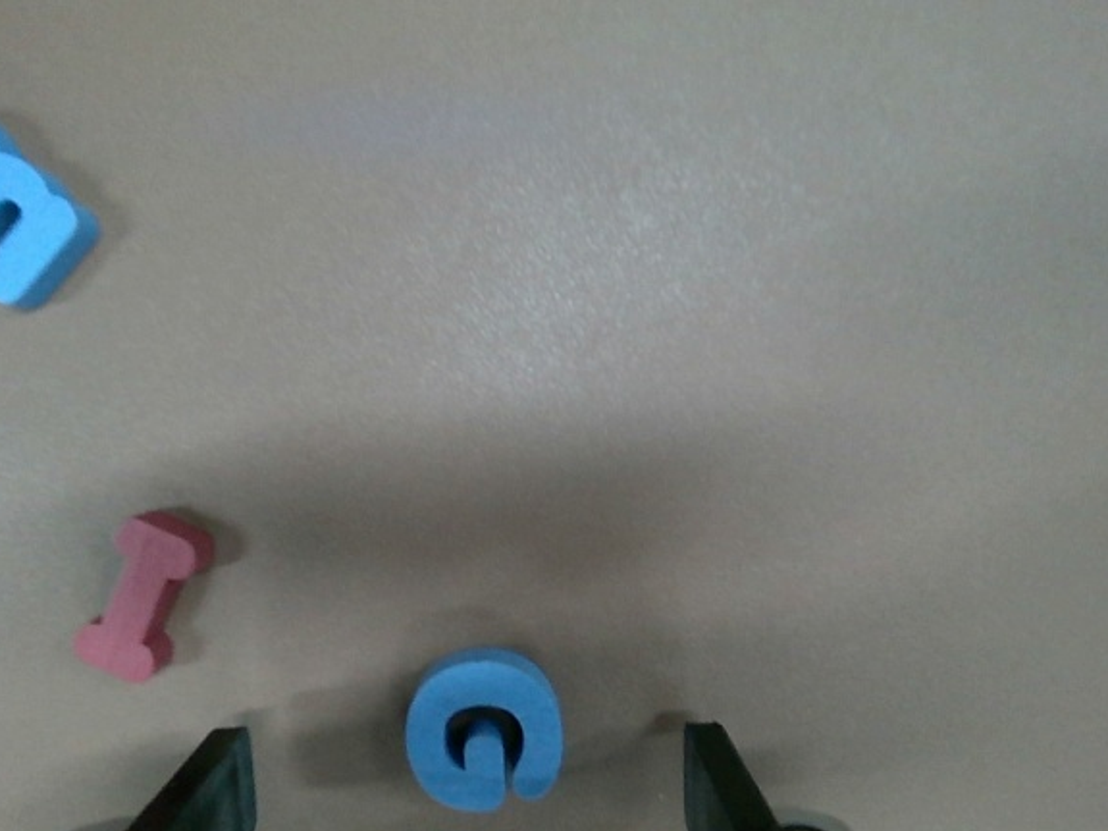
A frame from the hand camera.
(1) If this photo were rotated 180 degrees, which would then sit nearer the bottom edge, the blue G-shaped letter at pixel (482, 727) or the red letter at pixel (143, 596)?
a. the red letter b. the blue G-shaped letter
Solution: a
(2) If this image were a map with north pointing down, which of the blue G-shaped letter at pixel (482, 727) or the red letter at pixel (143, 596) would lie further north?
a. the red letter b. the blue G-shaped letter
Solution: b
